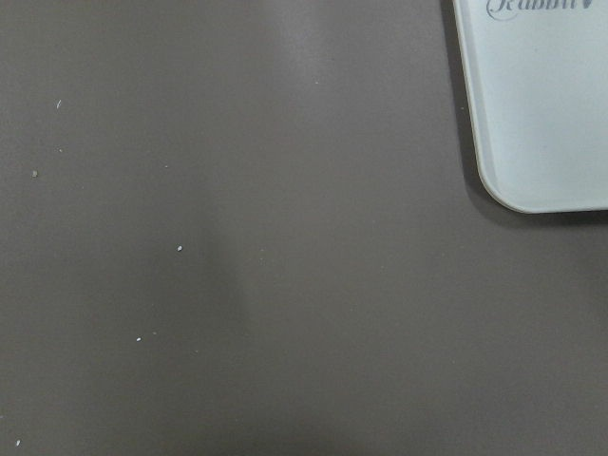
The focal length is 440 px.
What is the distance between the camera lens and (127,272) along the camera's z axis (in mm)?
299

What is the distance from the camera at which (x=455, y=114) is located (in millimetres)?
328

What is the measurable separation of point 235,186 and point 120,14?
6.69 inches

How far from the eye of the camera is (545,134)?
32.3cm

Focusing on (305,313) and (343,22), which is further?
(343,22)

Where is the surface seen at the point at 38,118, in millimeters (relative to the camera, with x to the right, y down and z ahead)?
(-195, -83, 324)

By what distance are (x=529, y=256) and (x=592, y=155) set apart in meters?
0.092

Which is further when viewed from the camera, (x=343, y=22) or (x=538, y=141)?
(x=343, y=22)

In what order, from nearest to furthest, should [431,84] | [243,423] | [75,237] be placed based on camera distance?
[243,423] < [75,237] < [431,84]

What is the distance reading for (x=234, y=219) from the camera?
308mm

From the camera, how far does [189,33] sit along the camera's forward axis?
341mm

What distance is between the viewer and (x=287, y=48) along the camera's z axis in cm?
33.9

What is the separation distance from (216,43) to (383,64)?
129 mm

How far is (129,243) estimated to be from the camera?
303 mm

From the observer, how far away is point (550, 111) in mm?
328

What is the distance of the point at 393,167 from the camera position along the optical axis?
0.318 metres

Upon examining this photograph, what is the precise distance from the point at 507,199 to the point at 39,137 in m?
0.337

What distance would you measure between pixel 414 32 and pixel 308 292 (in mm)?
217

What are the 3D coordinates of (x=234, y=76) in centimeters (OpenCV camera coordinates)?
(-5.3, -11.6, 33.3)

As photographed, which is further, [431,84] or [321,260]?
[431,84]

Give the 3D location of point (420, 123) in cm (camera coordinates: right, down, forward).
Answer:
(8.5, -7.9, 32.6)

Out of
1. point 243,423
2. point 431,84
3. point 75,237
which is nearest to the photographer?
point 243,423

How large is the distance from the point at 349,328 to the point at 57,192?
22.4cm
